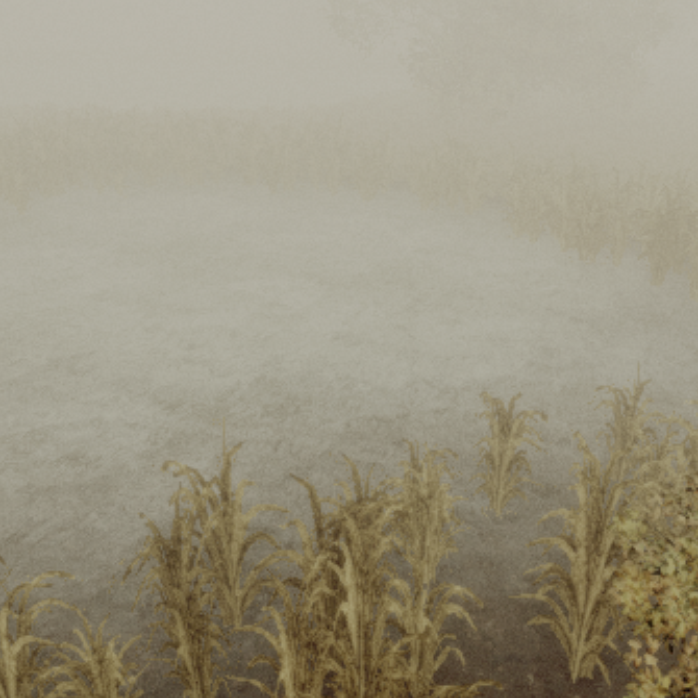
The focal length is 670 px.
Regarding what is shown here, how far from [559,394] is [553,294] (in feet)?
12.9

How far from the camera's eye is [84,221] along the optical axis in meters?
17.4

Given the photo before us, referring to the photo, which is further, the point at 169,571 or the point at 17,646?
the point at 169,571

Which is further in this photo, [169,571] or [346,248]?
[346,248]

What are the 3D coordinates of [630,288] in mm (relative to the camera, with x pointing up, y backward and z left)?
(1292, -13402, -5859)

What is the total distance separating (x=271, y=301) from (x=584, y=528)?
886cm

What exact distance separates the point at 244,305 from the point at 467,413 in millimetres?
5297

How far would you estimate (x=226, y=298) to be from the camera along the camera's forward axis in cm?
1308

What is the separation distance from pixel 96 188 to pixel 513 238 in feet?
39.3

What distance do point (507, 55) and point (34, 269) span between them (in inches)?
788

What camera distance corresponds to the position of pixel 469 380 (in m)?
10.2

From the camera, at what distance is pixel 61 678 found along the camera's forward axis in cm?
593

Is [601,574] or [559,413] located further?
[559,413]

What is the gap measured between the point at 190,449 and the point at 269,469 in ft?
3.74

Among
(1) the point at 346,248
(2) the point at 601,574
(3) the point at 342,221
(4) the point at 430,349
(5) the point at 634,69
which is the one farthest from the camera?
(5) the point at 634,69

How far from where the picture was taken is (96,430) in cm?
917

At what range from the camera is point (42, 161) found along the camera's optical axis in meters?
18.4

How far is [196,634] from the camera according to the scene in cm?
515

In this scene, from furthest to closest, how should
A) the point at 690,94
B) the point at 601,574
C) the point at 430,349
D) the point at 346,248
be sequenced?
the point at 690,94 > the point at 346,248 > the point at 430,349 > the point at 601,574

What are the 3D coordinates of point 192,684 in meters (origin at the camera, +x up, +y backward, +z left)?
(-2.48, -5.32, 1.15)

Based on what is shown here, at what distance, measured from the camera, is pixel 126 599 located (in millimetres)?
6644
